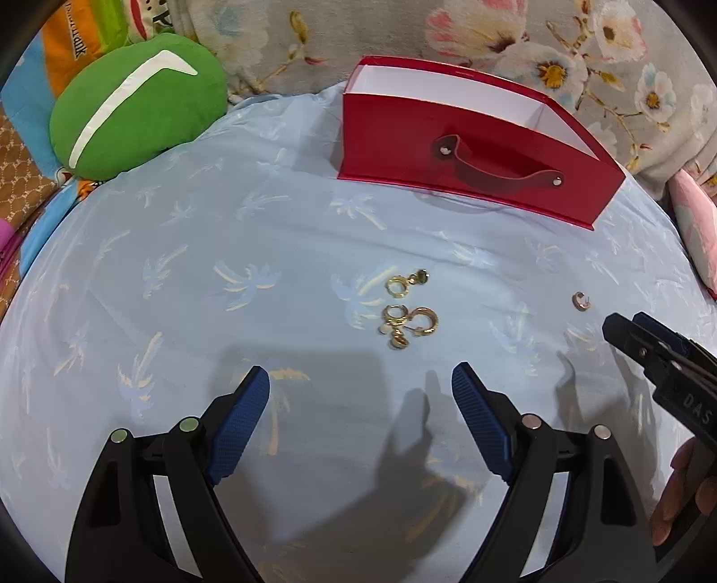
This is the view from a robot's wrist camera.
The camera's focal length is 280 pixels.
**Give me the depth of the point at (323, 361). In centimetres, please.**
The camera is 14.3cm from the point at (323, 361).

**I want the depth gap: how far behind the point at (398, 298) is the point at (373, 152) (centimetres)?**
6.6cm farther.

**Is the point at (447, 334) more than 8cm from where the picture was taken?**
yes

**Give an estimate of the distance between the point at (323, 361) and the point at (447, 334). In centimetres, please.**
The distance is about 7.4cm.

